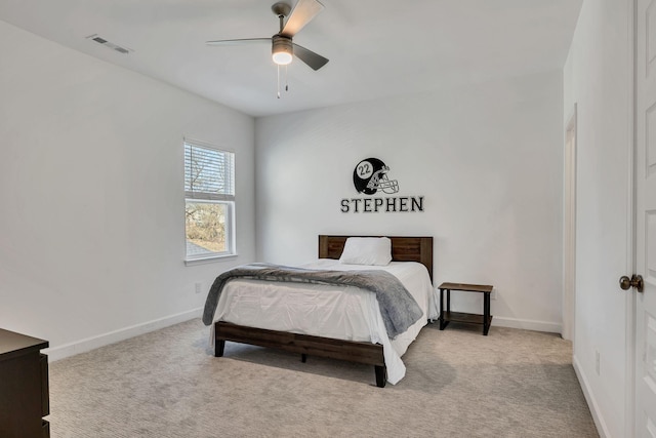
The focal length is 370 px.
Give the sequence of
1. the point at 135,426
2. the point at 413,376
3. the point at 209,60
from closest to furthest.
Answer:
the point at 135,426 < the point at 413,376 < the point at 209,60

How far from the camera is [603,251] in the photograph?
2.04m

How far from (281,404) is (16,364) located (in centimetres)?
165

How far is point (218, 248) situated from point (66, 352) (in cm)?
219

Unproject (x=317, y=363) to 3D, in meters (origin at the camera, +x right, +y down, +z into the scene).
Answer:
(-0.09, 1.22, 3.17)

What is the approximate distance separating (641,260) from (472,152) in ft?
10.1

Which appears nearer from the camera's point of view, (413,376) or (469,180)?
(413,376)

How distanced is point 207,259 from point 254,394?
2.58 m

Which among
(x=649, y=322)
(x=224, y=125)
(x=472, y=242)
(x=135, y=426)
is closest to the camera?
(x=649, y=322)

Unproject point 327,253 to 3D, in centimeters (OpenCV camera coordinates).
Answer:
(-1, 48, 515)

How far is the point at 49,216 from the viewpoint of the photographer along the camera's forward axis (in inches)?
128

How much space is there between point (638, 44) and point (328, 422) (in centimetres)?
241

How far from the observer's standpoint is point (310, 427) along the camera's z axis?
7.27ft

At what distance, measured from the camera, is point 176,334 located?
157 inches

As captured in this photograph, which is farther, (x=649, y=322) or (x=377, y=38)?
(x=377, y=38)

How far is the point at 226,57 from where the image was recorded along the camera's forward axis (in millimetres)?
3621

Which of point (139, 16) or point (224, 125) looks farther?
point (224, 125)

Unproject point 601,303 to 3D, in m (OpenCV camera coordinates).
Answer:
(1.53, 0.47, 2.10)

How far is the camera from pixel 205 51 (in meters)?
3.49

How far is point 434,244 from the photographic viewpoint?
4.55m

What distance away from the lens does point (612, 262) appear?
187 cm

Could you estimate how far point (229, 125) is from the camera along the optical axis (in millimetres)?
5285

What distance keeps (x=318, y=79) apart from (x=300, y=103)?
912 millimetres
